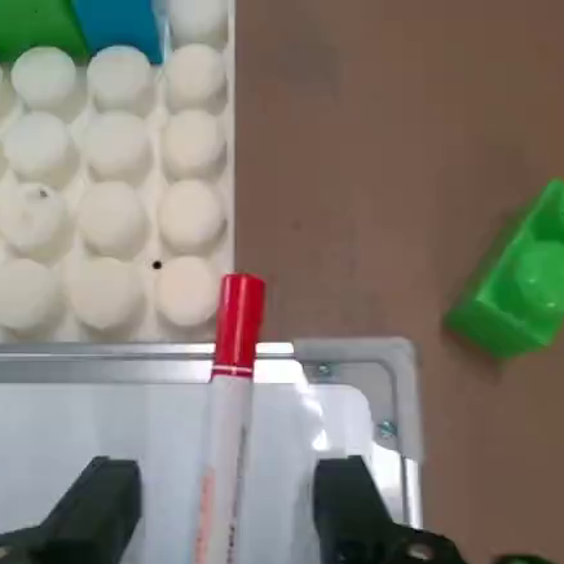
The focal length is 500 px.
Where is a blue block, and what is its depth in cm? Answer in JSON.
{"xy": [109, 22], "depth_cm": 20.1}
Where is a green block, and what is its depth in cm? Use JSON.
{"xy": [532, 283], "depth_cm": 16.8}
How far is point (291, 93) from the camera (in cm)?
24.7
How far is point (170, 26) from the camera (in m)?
0.22
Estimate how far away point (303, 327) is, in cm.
22.0
